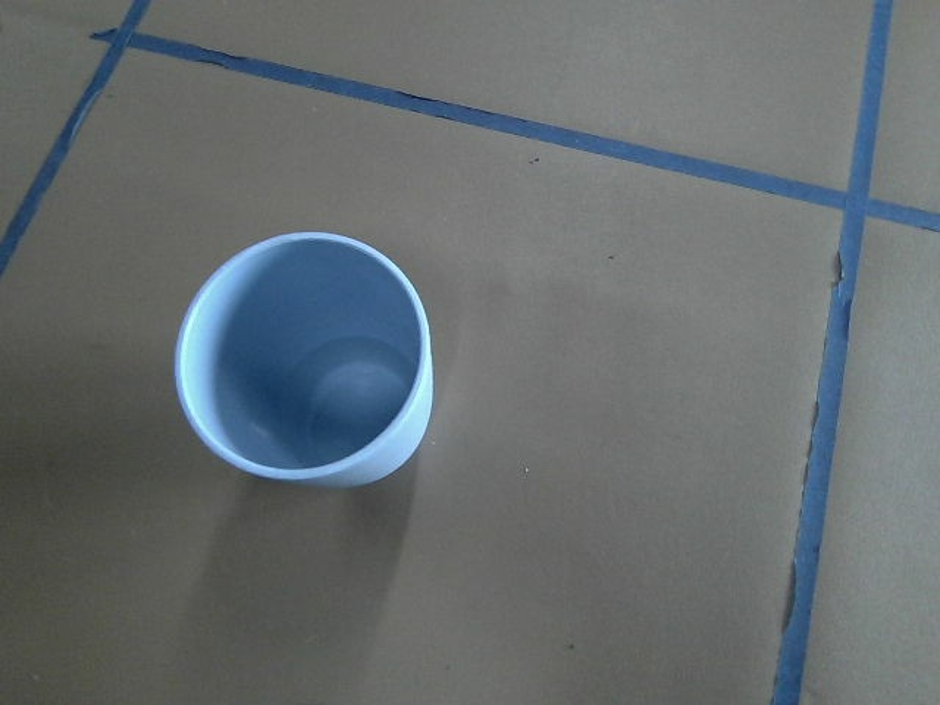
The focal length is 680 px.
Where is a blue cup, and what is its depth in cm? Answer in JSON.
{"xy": [304, 381], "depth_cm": 30.2}
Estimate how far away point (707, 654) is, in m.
0.28
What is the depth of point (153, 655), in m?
0.28
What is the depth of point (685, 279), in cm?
32.5
